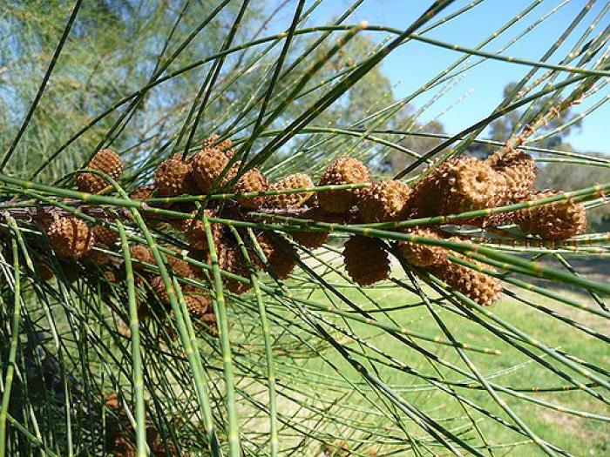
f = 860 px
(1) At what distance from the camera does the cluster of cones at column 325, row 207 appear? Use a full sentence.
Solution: The distance from the camera to the cluster of cones at column 325, row 207 is 0.170 meters.
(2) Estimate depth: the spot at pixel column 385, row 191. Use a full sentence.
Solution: From the viewpoint of this photo, the spot at pixel column 385, row 191 is 0.160 meters away.
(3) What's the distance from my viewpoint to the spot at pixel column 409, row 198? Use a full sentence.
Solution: Relative to the camera, the spot at pixel column 409, row 198 sits at a depth of 0.164 meters.
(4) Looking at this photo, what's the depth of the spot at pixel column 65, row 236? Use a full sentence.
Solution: Along the camera's viewing axis, the spot at pixel column 65, row 236 is 0.186 meters out.
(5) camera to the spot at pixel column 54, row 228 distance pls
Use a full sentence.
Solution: From where the picture was taken, the spot at pixel column 54, row 228 is about 0.185 meters away.
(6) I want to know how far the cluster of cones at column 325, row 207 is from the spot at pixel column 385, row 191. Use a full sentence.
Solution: The distance of the cluster of cones at column 325, row 207 from the spot at pixel column 385, row 191 is about 0.015 meters.
